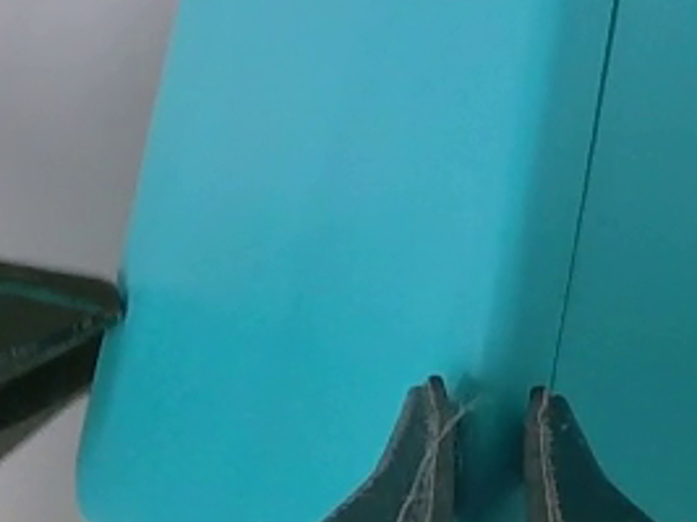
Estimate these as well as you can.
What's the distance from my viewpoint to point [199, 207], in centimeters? 25.6 centimeters
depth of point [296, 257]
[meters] 0.204 meters
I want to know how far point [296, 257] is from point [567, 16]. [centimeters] 7.6 centimeters
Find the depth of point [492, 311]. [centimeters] 14.7 centimeters
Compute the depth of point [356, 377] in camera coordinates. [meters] 0.175 meters
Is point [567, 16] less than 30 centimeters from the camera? yes
